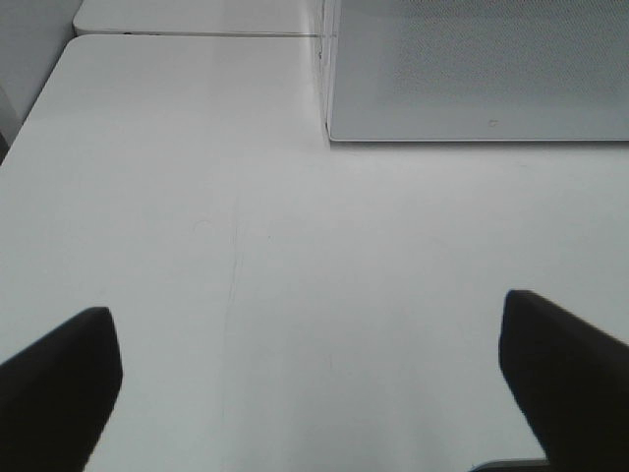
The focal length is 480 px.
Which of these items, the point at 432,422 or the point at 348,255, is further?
the point at 348,255

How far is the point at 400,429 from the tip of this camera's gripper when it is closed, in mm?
262

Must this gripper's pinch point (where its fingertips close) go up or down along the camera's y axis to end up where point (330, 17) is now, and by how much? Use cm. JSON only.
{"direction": "up", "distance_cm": 21.5}

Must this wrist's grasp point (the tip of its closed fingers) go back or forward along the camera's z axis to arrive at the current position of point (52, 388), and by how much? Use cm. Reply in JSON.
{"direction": "back", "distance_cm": 2.8}

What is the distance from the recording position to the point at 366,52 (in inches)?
17.82

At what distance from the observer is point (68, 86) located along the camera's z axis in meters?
0.614

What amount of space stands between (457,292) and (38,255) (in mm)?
373

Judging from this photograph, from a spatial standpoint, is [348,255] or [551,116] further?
[551,116]

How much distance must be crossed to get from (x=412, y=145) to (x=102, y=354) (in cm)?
47.8

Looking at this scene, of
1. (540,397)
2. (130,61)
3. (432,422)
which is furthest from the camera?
(130,61)

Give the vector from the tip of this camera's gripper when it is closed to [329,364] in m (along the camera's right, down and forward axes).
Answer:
(0.013, 0.084, 0.255)

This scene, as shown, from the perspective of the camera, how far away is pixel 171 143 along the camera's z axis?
54.6cm

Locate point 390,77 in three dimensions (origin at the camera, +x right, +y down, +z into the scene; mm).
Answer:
(77, -135, 480)

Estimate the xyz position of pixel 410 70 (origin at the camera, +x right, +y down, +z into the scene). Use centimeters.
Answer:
(9.5, -14.1, 47.5)

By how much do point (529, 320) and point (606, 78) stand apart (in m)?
0.481

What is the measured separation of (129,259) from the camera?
0.439 metres

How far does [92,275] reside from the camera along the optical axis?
42.6 cm

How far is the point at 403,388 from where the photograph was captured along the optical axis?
0.364 meters

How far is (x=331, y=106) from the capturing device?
50.6 cm

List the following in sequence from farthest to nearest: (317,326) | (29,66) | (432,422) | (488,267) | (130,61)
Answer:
(130,61) → (29,66) → (488,267) → (317,326) → (432,422)

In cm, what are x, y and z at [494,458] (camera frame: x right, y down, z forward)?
(12.4, 16.6, 33.4)

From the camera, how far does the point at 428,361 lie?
1.245 ft

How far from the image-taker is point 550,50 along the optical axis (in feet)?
1.527

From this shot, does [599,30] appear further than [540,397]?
Yes

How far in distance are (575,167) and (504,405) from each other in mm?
288

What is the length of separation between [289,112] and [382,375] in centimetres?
33.6

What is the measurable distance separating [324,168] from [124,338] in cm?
25.8
